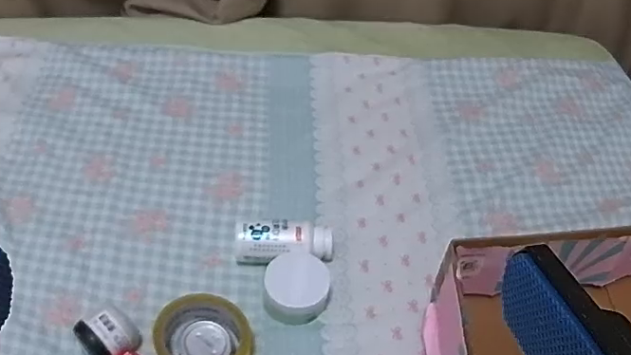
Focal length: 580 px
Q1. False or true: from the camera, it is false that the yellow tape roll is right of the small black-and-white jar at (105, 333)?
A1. False.

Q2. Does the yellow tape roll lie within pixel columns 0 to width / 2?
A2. Yes.

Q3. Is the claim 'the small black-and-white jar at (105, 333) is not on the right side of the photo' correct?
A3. Yes.

